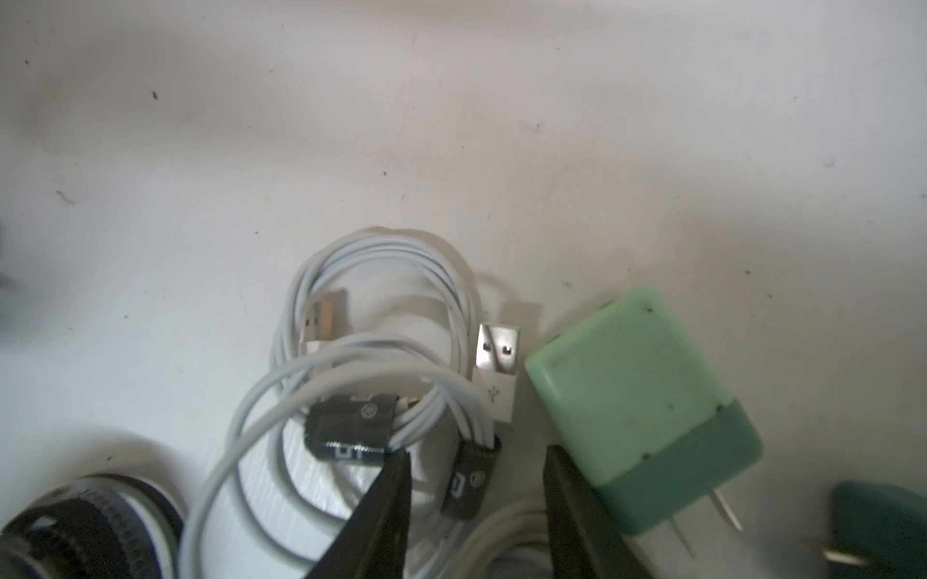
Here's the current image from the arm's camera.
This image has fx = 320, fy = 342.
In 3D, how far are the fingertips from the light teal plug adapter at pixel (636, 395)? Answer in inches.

2 in

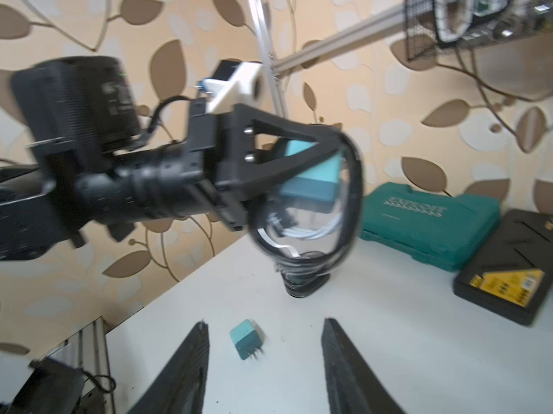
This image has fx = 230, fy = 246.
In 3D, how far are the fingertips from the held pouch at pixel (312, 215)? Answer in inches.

3 in

